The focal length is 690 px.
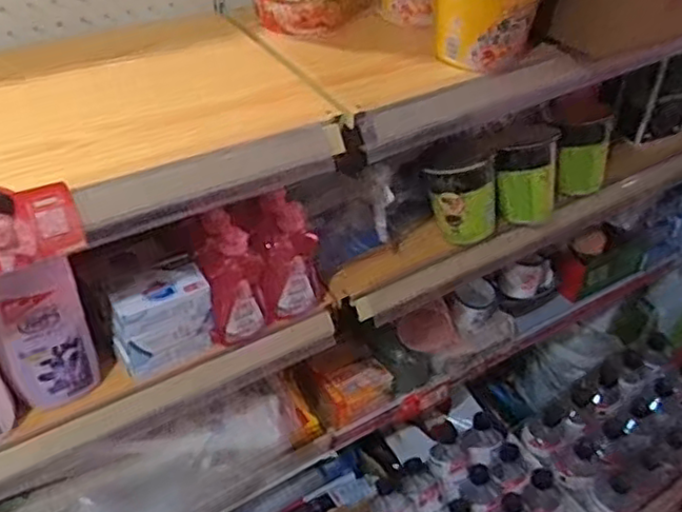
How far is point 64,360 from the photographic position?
2.321 feet

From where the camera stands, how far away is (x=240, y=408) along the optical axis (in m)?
0.912

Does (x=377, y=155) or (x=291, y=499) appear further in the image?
(x=291, y=499)

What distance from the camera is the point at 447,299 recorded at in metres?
1.143

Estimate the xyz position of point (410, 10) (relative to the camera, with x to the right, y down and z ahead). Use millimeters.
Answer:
(85, -298, 836)

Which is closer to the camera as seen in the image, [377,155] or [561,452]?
[377,155]

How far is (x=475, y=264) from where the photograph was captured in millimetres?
1129

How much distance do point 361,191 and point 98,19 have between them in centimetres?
36.9

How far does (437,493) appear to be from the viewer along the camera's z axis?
1.085 metres

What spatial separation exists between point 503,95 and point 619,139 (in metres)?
0.355

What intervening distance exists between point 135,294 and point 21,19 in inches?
12.78

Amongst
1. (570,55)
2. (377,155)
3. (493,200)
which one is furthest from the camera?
(493,200)

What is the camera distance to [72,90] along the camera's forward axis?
68.6 cm

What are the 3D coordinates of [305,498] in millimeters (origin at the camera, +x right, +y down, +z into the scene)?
(-59, 407, 1162)

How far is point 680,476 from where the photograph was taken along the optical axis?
1076mm

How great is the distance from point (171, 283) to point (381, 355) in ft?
1.745

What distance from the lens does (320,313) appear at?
2.858 ft

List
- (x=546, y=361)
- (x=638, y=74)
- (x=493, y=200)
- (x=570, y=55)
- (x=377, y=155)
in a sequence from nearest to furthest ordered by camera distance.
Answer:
1. (x=377, y=155)
2. (x=570, y=55)
3. (x=493, y=200)
4. (x=638, y=74)
5. (x=546, y=361)

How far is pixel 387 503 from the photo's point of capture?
1048mm

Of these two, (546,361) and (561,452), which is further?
(546,361)

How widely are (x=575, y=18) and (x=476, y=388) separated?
83.4cm

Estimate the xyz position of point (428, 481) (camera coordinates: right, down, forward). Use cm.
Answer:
(13.9, 35.7, 109.0)

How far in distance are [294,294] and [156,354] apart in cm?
17.1
